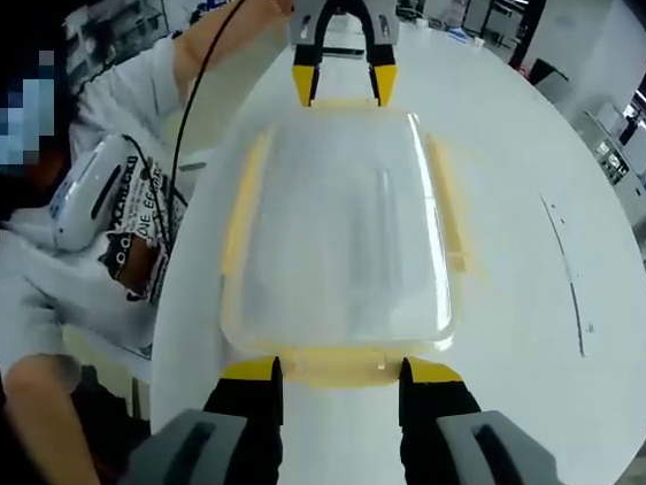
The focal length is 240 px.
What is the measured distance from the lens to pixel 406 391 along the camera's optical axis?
0.07 metres

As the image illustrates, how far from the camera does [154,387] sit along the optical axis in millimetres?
181

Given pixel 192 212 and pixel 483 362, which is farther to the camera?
pixel 192 212

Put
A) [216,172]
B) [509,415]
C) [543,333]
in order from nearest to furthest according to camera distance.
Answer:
[509,415] → [543,333] → [216,172]

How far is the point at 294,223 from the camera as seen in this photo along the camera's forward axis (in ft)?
0.72

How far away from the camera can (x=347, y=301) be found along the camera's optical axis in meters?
0.20

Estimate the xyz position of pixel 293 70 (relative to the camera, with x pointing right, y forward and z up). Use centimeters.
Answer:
(-3.0, 18.0, 15.7)

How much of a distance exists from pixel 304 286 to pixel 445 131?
0.37m

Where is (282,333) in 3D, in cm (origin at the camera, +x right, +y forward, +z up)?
(-3.4, 18.3, -7.3)

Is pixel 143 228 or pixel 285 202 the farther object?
pixel 143 228

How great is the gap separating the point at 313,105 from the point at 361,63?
486mm

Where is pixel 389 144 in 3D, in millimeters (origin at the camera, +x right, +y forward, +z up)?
(70, 243, 108)

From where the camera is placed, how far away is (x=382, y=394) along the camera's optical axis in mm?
184

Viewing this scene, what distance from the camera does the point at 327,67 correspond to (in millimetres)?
502

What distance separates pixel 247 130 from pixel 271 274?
0.28 meters

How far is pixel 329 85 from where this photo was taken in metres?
0.44

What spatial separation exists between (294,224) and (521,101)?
0.91m

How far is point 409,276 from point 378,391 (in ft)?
0.36

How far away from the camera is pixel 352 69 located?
49.5 cm

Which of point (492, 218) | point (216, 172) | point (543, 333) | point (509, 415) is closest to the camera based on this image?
point (509, 415)

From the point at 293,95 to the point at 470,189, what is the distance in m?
0.37

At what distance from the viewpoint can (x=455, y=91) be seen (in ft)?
1.54
